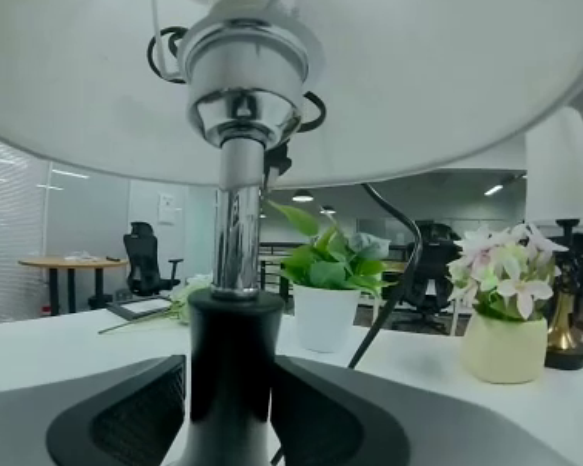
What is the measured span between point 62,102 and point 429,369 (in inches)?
17.68

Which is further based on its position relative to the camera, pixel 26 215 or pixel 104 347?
pixel 26 215

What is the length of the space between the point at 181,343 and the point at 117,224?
9.652 feet

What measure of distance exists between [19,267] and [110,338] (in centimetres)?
244.9

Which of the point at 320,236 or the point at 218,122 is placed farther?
the point at 320,236

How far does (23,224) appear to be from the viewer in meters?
1.304

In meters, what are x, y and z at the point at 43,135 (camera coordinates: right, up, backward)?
(-0.136, 0.061, -0.080)

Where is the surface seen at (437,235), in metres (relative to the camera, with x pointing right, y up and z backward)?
(1.500, -0.011, -2.327)

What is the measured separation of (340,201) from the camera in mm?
4725

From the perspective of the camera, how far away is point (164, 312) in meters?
0.387

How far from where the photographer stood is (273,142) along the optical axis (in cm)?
9.3

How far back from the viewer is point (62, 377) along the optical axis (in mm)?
138

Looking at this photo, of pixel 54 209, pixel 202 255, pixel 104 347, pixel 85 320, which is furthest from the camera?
pixel 202 255

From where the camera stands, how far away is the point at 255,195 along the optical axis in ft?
0.281

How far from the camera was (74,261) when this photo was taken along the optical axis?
1.238 metres

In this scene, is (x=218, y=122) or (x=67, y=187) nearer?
(x=218, y=122)

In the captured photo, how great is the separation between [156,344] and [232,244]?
293 millimetres

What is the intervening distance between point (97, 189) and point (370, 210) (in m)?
4.422

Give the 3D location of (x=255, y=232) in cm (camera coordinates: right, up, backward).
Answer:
(-1.3, 0.0, -8.5)

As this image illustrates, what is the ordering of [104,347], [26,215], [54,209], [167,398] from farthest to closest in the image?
[54,209] → [26,215] → [104,347] → [167,398]

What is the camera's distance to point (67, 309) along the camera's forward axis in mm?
1487

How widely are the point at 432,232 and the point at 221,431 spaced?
2726 mm

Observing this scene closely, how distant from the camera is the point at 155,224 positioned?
2993 mm
